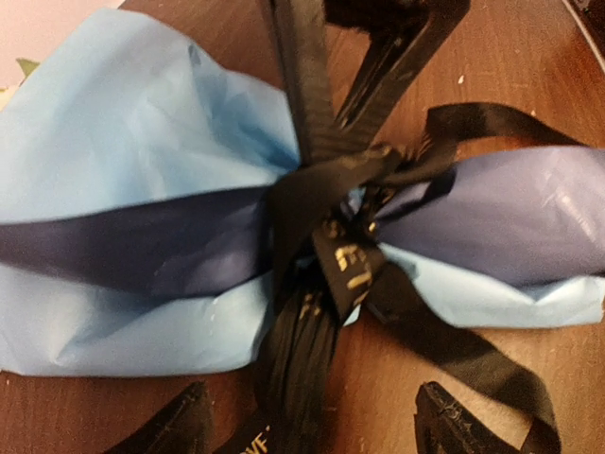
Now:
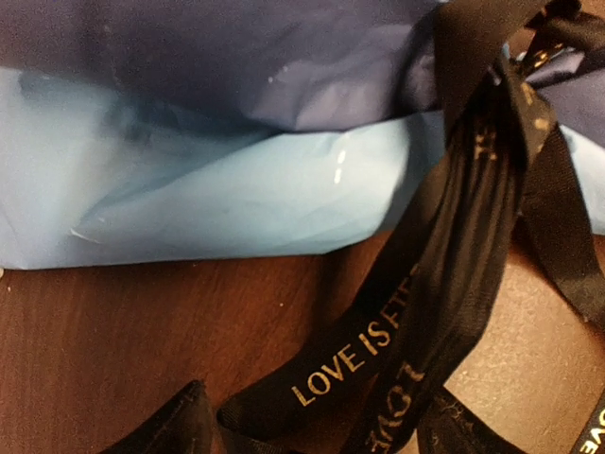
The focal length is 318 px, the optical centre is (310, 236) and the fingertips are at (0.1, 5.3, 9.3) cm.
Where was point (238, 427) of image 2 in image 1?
out of view
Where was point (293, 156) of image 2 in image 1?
[184, 316]
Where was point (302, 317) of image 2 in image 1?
[228, 411]
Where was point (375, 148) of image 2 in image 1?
[240, 306]
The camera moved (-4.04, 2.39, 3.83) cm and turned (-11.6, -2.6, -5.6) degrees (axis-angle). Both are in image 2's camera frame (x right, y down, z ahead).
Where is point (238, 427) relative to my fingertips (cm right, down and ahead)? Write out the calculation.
In image 1: out of view, so can't triangulate
Depth ≈ 11.5 cm
Right of the camera ≈ -3.0 cm
Down from the camera ≈ 8.0 cm
Offset = (right, down, depth) − fingertips = (-3.0, 8.0, 11.5) − (0.1, 5.3, 9.3) = (-3.1, 2.7, 2.2) cm
Between the fingers? no
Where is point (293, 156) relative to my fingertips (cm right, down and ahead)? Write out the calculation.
In image 1: (184, 316)
Lens distortion: too large to triangulate
Depth ≈ 7.7 cm
Right of the camera = (x − centre x) × depth ÷ focal length = (293 − 310) × 7.7 ÷ 318 = -0.4 cm
Down from the camera = (y − centre y) × depth ÷ focal length = (156 − 236) × 7.7 ÷ 318 = -1.9 cm
Offset = (right, down, depth) − fingertips = (-0.4, -1.9, 7.7) − (0.1, 5.3, 9.3) = (-0.5, -7.2, -1.6) cm
Between the fingers? no
